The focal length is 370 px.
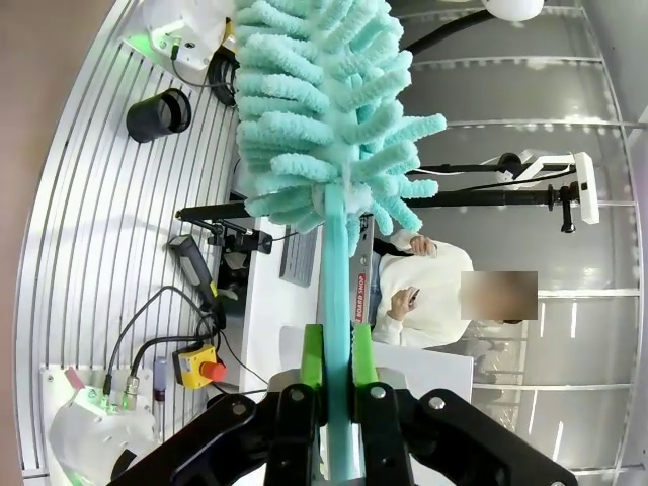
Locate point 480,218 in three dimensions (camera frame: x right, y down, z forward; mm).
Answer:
(1091, -212, 2405)

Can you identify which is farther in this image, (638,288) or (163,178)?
(638,288)

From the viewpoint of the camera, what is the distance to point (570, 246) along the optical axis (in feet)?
6.937

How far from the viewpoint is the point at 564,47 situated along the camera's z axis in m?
2.185

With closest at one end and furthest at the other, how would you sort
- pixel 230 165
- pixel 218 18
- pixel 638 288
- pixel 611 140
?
1. pixel 218 18
2. pixel 230 165
3. pixel 638 288
4. pixel 611 140

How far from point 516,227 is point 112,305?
2433 mm

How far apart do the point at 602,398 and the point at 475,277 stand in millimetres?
1592

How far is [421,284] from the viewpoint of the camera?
1.524 metres

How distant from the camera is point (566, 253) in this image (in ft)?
6.952

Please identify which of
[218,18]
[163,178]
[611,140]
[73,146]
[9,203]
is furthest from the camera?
[611,140]

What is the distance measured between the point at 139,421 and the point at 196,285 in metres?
0.322

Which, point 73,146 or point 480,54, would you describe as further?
point 480,54

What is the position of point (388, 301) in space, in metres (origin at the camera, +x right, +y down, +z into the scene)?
(0.279, 0.229, 1.574)

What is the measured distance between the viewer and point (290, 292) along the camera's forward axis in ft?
3.023

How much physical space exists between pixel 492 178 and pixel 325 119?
2.544 m

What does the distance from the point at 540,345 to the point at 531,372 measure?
0.186 meters

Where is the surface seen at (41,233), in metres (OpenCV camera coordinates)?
(-0.433, -0.023, 0.443)

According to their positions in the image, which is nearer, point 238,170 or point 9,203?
point 9,203

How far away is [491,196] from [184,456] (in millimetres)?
401

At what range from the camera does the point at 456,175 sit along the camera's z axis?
8.102ft

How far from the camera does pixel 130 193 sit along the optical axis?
60.6 centimetres

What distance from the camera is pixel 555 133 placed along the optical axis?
2213 millimetres

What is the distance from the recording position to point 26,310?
1.369 ft
